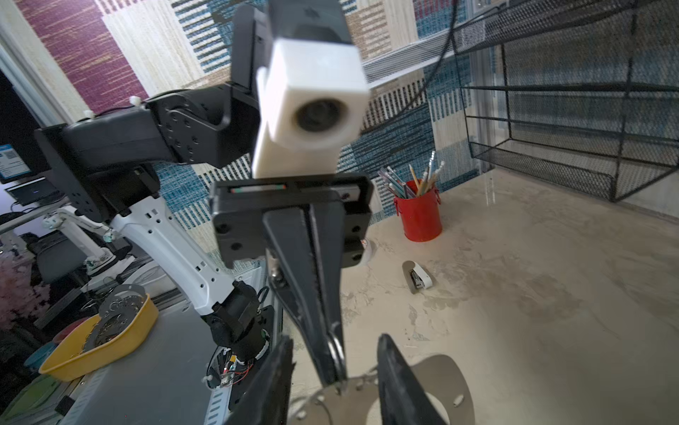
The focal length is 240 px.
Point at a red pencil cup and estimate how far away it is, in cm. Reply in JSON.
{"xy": [418, 211], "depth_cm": 54.5}
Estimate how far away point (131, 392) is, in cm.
52.0
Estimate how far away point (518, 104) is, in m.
0.604
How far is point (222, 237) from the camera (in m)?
0.139
